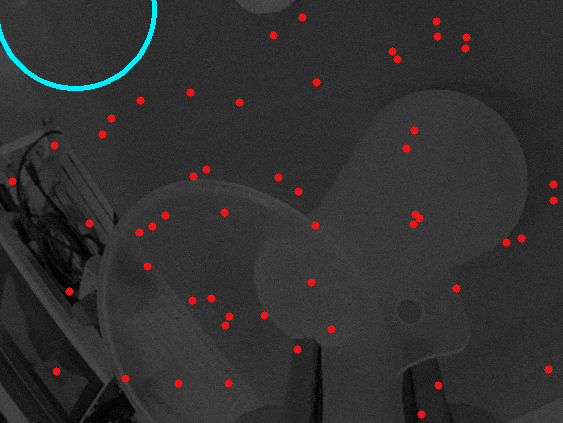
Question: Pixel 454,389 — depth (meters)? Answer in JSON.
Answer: {"result_m": 0.366}

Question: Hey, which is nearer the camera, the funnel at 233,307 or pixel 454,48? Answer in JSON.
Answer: {"result": "funnel at 233,307"}

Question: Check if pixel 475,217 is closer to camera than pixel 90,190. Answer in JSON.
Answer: {"result": true}

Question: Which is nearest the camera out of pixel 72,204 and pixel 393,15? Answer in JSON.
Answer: {"result": "pixel 393,15"}

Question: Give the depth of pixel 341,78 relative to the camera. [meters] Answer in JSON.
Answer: {"result_m": 0.339}

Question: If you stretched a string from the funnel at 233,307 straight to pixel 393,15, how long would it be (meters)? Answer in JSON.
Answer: {"result_m": 0.214}

